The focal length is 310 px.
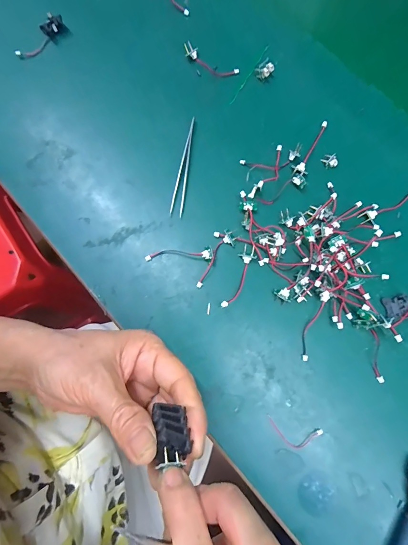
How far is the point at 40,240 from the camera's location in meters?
1.105

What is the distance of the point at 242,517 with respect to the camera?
14.2 cm

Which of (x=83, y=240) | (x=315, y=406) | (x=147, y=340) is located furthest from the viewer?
(x=83, y=240)

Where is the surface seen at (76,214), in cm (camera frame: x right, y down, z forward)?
(-12.1, -5.6, 29.3)

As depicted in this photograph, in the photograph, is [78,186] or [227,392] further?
[78,186]

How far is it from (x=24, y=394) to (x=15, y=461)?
78 millimetres

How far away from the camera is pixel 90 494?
28.6cm

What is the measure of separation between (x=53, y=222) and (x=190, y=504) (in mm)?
254

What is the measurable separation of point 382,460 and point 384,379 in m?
0.062

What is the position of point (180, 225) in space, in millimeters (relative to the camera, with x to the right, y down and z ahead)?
(-22, -43, 287)

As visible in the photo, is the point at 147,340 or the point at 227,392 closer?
the point at 147,340

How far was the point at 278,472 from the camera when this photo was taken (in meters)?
0.241

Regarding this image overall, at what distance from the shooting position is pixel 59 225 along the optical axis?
11.39 inches

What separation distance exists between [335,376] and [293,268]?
0.317ft

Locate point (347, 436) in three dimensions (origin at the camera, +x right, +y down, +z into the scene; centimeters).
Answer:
(11.6, 13.2, 24.7)

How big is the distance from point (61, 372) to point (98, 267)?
0.357 feet

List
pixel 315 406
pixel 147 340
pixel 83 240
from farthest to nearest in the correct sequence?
1. pixel 83 240
2. pixel 315 406
3. pixel 147 340

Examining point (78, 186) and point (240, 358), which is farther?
point (78, 186)

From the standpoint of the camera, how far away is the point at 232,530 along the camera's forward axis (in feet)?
0.458

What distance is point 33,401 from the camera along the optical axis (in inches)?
12.83

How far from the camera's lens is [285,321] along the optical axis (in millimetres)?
263

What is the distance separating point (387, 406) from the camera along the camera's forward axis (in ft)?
0.825

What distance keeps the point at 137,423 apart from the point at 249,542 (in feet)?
0.259
